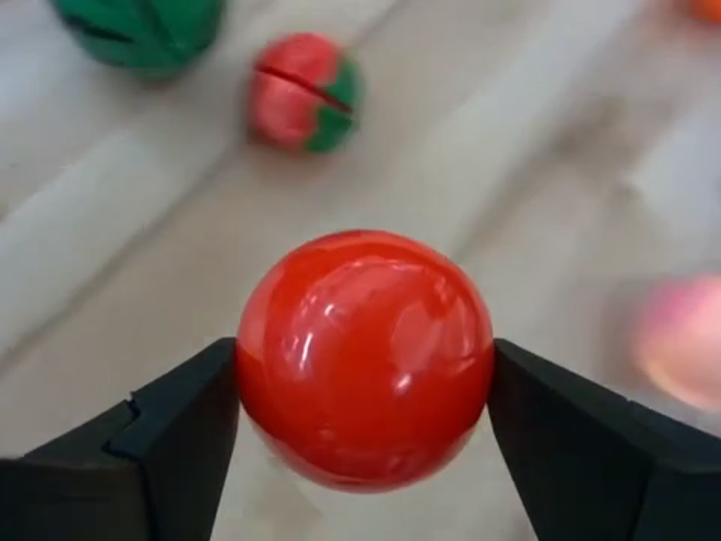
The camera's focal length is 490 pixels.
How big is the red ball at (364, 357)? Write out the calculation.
Actual span ~ 4.9 cm
Edge pixels: (364, 232), (364, 490)
Span in the image = 490 - 232 = 258 px
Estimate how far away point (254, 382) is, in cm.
8.9
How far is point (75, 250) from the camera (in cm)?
18.6
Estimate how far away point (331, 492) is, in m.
0.198
